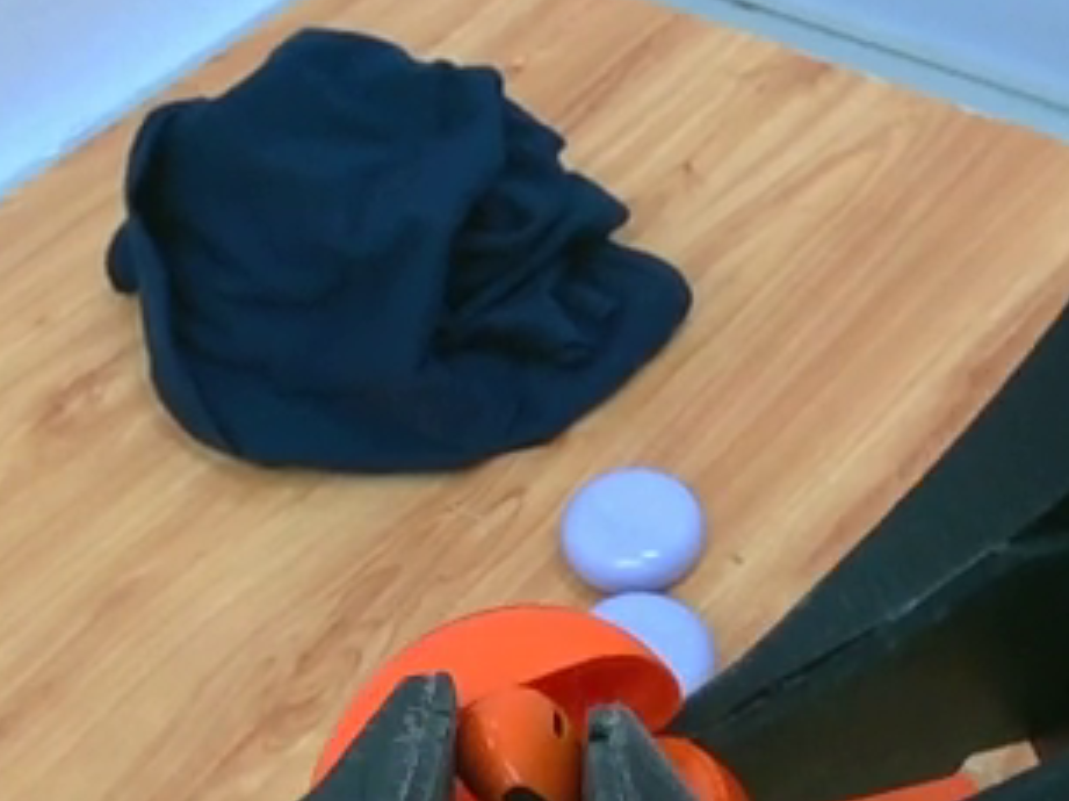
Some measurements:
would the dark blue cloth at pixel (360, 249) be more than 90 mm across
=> Yes
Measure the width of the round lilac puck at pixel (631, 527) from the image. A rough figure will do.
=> I'd estimate 47 mm.
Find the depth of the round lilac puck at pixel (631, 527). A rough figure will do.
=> 465 mm, roughly.
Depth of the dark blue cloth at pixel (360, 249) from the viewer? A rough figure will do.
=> 483 mm from the camera.
